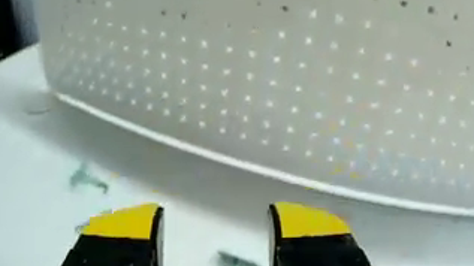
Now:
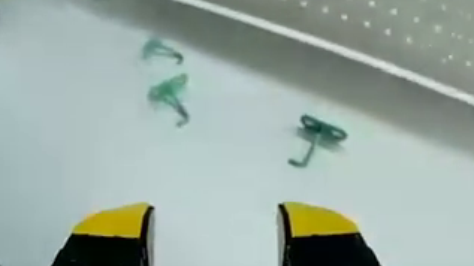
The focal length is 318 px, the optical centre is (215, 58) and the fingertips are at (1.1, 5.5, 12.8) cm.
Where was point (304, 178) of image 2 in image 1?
out of view
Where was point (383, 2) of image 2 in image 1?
[323, 113]
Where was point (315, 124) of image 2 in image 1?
[231, 256]
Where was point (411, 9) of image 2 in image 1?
[352, 116]
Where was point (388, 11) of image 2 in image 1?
[327, 121]
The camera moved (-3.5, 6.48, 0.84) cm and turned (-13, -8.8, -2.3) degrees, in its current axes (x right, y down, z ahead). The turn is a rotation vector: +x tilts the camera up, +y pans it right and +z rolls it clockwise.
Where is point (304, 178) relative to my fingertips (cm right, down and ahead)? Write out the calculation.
In image 1: out of view, so can't triangulate
Depth ≈ 23.1 cm
Right of the camera ≈ 7.0 cm
Down from the camera ≈ 9.5 cm
Offset = (right, down, depth) - fingertips = (7.0, 9.5, 23.1) - (1.1, 5.5, 12.8) = (5.9, 4.0, 10.3) cm
Between the fingers? no
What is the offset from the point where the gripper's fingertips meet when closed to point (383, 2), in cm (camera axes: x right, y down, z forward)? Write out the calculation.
In image 1: (323, 113)
Lens distortion: too large to triangulate
Depth ≈ 29.2 cm
Right of the camera ≈ 17.4 cm
Down from the camera ≈ -5.8 cm
Offset = (right, down, depth) - fingertips = (17.4, -5.8, 29.2) - (1.1, 5.5, 12.8) = (16.3, -11.3, 16.4) cm
Between the fingers? no
